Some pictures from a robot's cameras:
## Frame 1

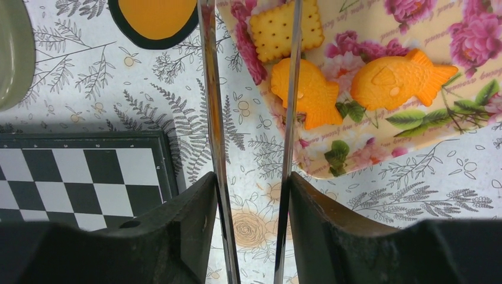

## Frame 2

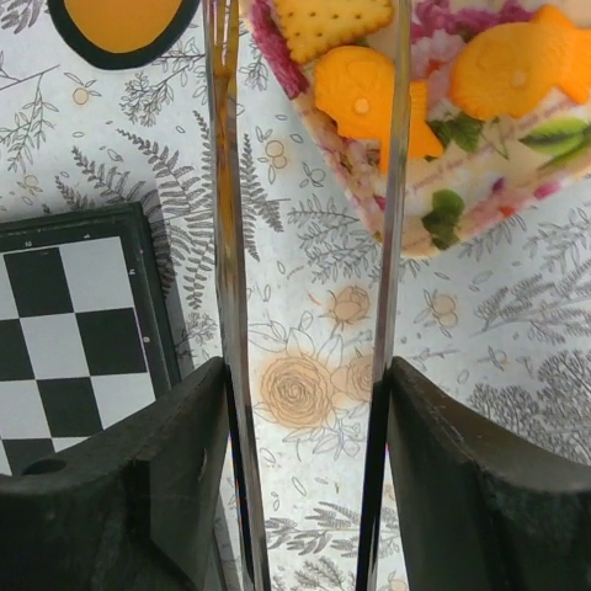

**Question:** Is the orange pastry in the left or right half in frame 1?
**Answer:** Right

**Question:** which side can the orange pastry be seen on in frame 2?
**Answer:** Right

